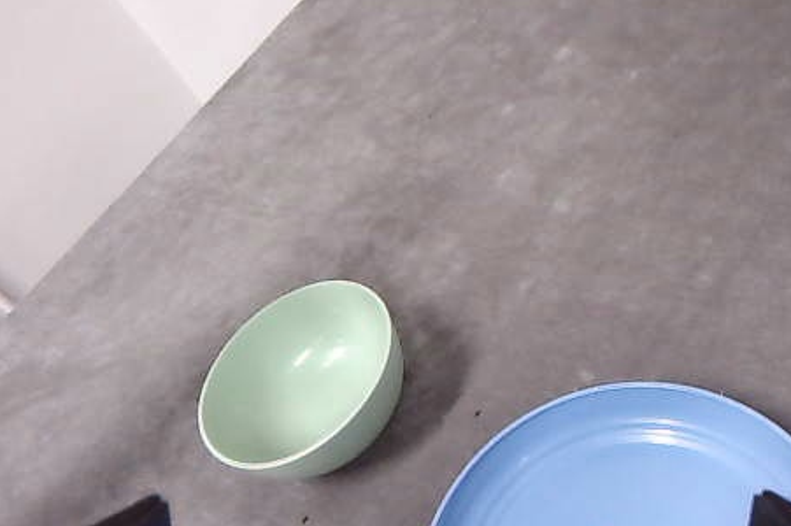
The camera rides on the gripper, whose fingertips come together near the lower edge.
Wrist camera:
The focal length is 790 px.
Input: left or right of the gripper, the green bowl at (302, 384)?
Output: left
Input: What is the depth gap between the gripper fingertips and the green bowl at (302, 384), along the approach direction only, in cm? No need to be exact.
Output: 40
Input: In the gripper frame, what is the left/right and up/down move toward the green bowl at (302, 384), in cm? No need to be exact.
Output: left 11; down 16
